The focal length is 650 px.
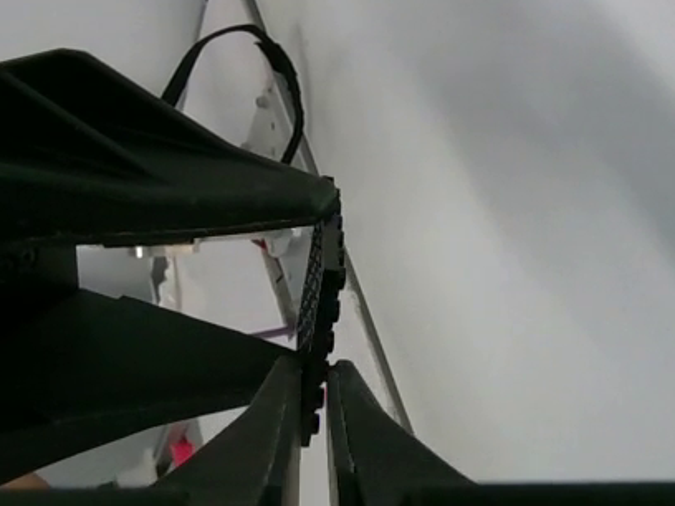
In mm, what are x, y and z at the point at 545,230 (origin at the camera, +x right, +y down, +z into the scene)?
(97, -10, 306)

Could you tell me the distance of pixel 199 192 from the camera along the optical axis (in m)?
0.135

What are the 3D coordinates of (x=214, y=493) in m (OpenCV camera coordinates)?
(-0.014, 0.028, 0.075)

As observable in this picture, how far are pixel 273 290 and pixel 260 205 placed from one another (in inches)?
18.53

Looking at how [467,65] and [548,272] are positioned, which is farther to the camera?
[467,65]

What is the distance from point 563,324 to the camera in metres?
0.299

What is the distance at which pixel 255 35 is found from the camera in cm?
58.5

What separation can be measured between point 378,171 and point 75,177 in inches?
12.86

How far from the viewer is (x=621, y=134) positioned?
0.875 feet

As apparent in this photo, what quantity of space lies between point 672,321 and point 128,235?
8.27 inches

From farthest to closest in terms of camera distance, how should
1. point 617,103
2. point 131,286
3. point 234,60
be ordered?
point 131,286
point 234,60
point 617,103

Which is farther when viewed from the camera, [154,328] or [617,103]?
[617,103]

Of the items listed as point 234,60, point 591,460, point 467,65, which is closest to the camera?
point 591,460

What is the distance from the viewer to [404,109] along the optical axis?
0.409 metres

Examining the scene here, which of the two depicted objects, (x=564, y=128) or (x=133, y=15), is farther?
(x=133, y=15)

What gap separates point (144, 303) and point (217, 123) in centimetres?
55.7

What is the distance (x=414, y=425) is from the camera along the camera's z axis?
1.371 ft

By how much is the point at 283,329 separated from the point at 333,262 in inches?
18.16

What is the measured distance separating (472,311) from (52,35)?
0.644 metres

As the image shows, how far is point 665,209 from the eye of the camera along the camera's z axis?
25.0 centimetres

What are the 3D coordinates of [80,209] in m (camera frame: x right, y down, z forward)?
(-0.049, -0.008, 0.124)

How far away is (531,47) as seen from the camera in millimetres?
309

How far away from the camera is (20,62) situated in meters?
0.150
